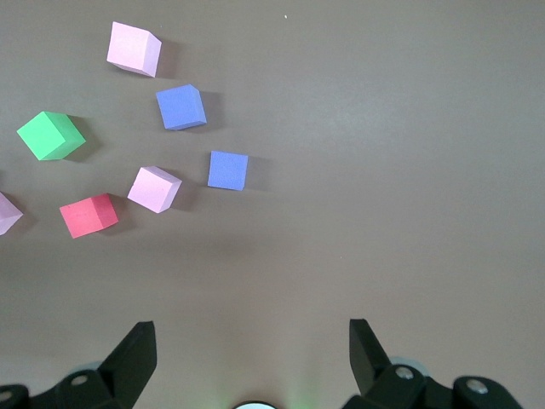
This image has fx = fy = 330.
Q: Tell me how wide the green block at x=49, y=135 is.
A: Maybe 8.5 cm.
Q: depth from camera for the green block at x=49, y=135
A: I'd say 55.3 cm.
